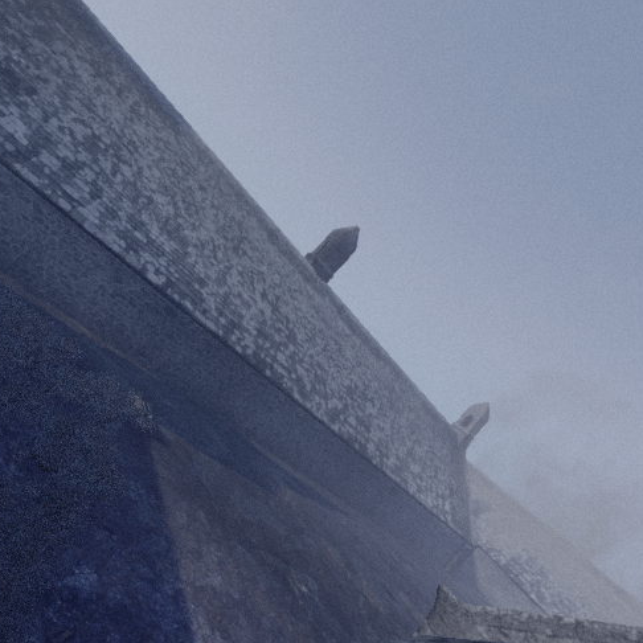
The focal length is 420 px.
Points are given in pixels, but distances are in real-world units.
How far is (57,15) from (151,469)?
17308 millimetres

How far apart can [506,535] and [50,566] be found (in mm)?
47522

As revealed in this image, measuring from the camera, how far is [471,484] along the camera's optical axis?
5023cm

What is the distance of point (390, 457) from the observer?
2736 centimetres

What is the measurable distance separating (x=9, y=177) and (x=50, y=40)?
20.8 feet

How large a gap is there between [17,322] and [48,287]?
4727 millimetres

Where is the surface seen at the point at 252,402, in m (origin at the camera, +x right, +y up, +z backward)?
(-3.28, -3.85, -20.09)

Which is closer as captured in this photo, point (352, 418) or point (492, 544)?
point (352, 418)

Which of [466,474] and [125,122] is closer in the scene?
[125,122]

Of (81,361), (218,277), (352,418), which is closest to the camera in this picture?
(81,361)

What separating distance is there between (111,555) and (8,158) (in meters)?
12.2

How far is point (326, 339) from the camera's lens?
2558 cm

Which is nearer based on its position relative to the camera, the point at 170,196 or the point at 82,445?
the point at 82,445

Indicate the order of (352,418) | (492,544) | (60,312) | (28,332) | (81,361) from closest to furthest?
(28,332) → (81,361) → (60,312) → (352,418) → (492,544)

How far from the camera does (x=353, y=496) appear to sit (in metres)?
25.8

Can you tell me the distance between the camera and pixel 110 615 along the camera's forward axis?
6347 mm

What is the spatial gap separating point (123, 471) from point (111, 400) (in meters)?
3.28

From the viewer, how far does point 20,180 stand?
1327 centimetres

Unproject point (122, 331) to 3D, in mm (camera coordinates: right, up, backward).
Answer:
(-7642, -378, -16228)

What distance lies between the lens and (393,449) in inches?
1102

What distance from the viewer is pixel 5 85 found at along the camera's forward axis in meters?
13.5

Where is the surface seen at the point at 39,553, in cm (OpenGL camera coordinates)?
(-397, -327, -598)

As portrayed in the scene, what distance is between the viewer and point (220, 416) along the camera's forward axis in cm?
1953
